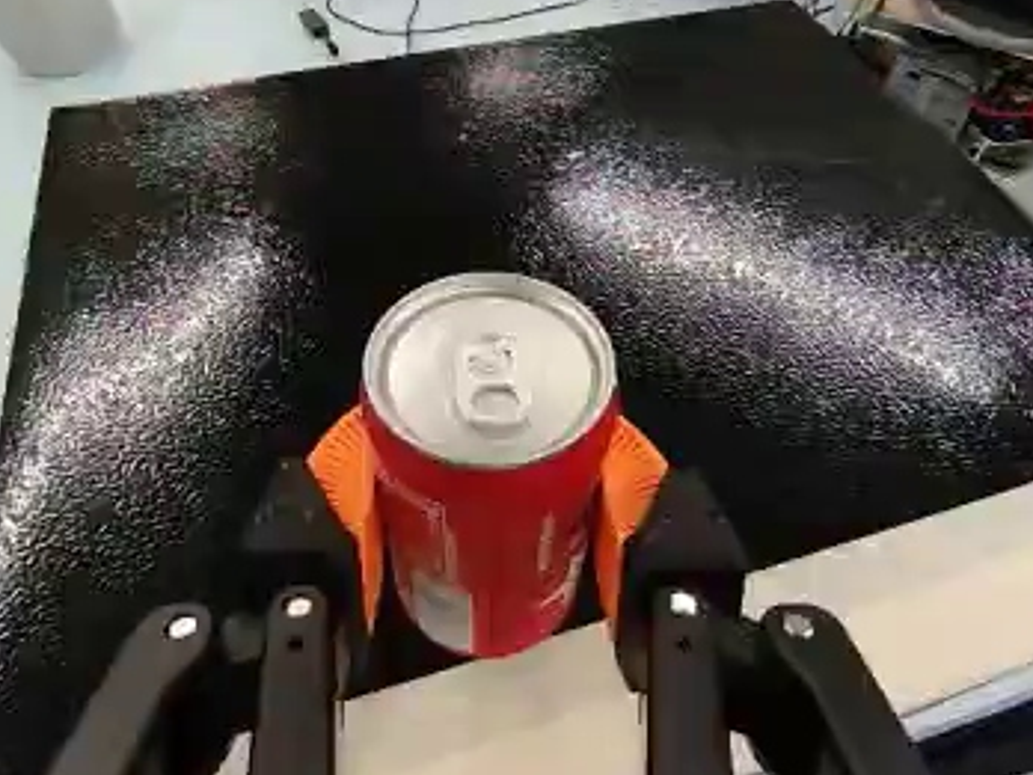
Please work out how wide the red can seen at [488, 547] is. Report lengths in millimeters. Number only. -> 50
